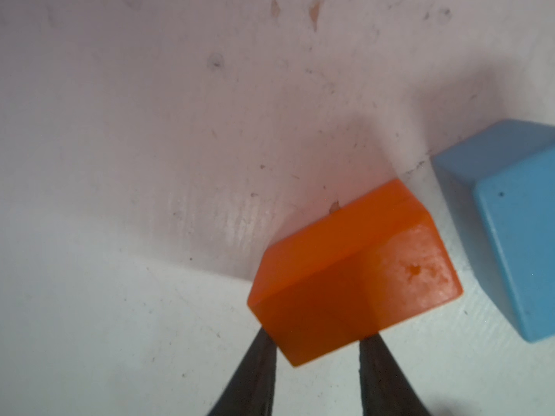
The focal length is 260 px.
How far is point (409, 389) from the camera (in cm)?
6.4
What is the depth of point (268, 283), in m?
0.08
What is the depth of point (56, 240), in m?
0.11
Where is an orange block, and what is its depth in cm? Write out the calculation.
Location: (364, 269)
Opposite edges: (257, 316), (438, 233)
Size in the image = sqrt((438 - 257)**2 + (316 - 233)**2) = 199 px
True size ~ 5.5 cm
Distance from the camera = focal length * true size / size in the image = 260 * 5.5 / 199 = 7.2 cm
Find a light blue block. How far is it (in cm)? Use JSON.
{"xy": [516, 177], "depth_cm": 6.6}
